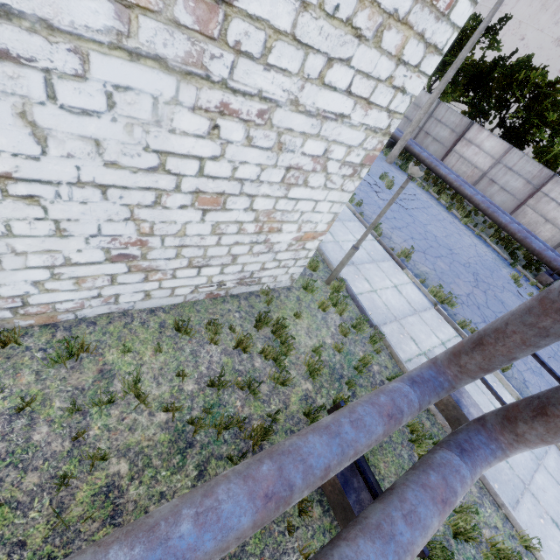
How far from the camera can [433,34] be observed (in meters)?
3.31

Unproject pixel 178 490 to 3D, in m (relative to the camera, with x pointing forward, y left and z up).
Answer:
(3.46, 1.26, -2.60)

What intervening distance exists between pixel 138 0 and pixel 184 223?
2.20 m

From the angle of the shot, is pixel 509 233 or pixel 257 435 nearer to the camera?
pixel 257 435

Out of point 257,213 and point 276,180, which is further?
point 257,213

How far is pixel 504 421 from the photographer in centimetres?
397

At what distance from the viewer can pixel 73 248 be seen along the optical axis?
11.0ft

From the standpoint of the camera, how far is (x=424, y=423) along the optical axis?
5582 mm

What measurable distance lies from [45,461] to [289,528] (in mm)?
3037

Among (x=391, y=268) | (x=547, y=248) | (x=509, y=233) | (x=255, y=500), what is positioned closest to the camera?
(x=255, y=500)

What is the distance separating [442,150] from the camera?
19516 millimetres

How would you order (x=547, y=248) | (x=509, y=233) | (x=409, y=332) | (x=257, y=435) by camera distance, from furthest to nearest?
(x=509, y=233) → (x=547, y=248) → (x=409, y=332) → (x=257, y=435)

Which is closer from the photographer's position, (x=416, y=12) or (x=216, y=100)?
(x=216, y=100)

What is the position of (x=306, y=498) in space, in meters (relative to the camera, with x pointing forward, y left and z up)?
(3.72, -0.35, -2.90)

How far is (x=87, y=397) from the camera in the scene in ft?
12.2

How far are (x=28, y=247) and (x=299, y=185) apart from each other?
346cm

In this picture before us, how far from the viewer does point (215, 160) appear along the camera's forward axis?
3.30 m

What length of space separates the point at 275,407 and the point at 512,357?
11.5 feet

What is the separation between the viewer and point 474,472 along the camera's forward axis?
12.5 feet

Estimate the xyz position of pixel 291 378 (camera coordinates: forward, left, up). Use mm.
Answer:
(4660, -197, -1638)

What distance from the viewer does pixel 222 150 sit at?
324 cm

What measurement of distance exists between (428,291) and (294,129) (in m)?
7.46

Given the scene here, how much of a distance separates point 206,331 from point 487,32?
28667 mm
